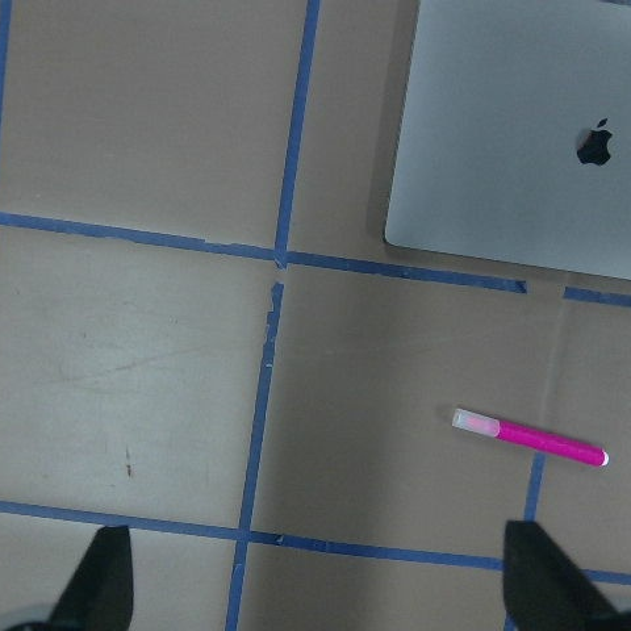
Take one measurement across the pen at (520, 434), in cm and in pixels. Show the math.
True span ≈ 13.3 cm
Endpoints: (454, 416), (607, 459)
Apparent span = √((607 − 454)² + (459 − 416)²) = 159 px
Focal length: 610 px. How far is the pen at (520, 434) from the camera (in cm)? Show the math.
Distance = focal length × true span / apparent span = 610 × 13.3 / 159 = 51.0 cm
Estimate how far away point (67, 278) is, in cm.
49.6
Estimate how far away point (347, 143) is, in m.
0.490
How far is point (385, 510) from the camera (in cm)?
51.8
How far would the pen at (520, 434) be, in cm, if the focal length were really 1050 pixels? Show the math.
Distance = focal length × true span / apparent span = 1050 × 13.3 / 159 = 87.8 cm
